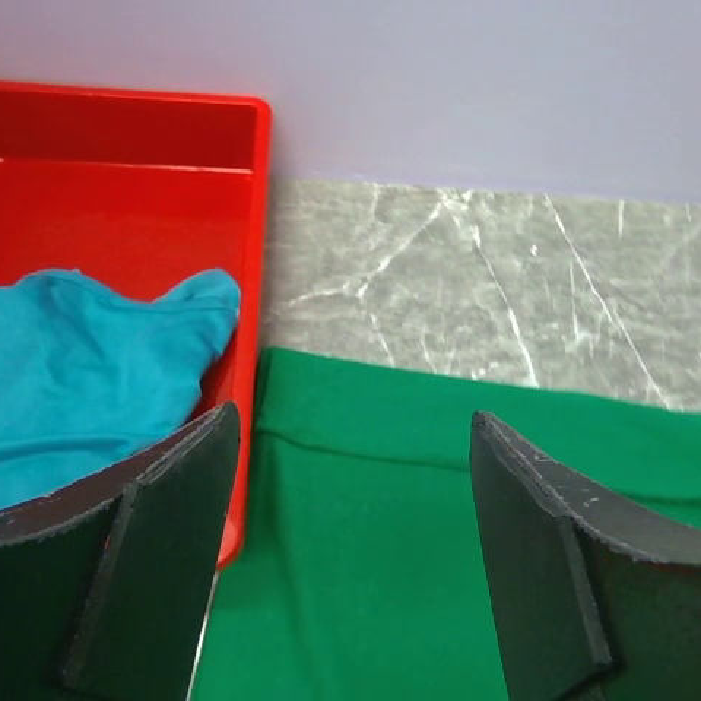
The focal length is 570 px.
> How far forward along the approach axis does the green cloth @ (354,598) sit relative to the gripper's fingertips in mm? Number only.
34
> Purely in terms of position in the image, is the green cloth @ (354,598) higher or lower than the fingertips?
lower
